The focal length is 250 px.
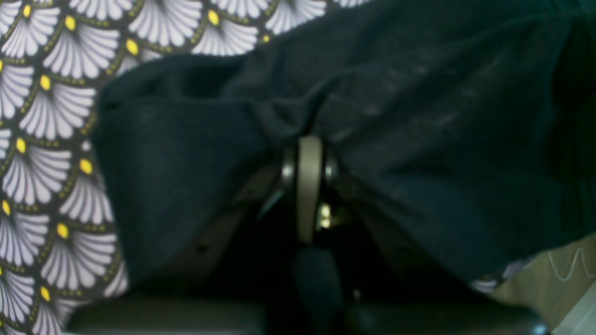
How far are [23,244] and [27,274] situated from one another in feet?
0.04

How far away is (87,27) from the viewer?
0.09m

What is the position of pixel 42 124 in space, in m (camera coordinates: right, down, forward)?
(-0.092, -0.016, 0.087)

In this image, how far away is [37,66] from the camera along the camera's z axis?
3.39 inches

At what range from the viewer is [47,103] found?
87mm

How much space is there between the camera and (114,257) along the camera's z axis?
0.09 metres

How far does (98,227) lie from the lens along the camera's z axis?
0.09 metres

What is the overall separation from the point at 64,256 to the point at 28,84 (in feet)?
0.20

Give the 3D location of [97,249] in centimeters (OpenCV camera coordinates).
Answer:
(-7.5, 2.9, 9.2)

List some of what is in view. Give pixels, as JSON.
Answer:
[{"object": "T-shirt", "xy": [419, 131]}]

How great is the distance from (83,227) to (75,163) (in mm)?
23

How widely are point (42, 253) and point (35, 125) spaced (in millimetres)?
46

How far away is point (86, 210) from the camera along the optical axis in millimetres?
91

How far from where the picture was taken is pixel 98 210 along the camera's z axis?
0.09m

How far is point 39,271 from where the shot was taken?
8.9 cm
